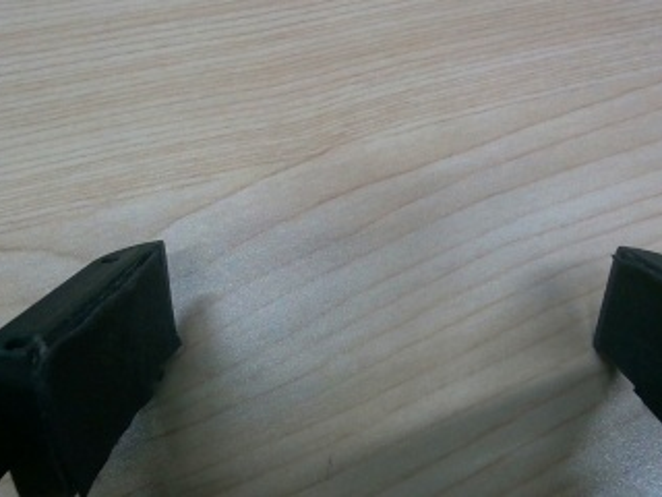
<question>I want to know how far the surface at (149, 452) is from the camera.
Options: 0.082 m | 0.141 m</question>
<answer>0.082 m</answer>
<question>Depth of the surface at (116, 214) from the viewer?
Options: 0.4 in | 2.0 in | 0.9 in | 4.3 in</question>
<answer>4.3 in</answer>
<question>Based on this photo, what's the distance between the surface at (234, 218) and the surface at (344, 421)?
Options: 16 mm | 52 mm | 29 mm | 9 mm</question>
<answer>52 mm</answer>
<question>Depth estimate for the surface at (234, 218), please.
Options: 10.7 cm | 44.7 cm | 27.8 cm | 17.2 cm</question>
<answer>10.7 cm</answer>
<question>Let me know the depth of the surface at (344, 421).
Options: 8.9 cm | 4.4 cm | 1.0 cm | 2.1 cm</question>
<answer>8.9 cm</answer>
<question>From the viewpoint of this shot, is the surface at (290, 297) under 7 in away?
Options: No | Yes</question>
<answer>Yes</answer>
